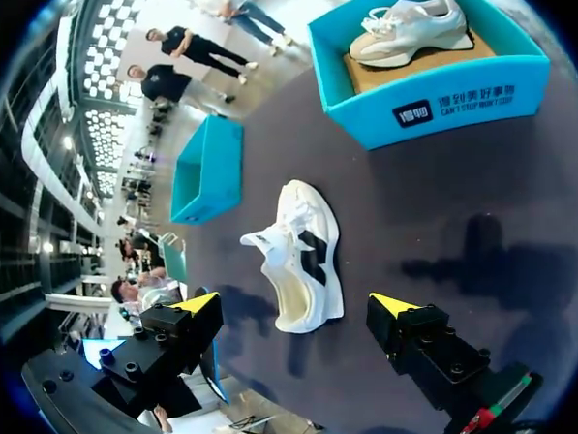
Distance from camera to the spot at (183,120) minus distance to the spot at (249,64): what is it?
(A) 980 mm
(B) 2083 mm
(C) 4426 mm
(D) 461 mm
(B)
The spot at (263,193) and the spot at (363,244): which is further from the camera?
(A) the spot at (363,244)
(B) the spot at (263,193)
(B)
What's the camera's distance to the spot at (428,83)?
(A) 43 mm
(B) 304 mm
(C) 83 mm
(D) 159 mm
(D)
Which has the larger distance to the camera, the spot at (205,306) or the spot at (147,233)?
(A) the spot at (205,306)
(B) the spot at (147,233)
(B)
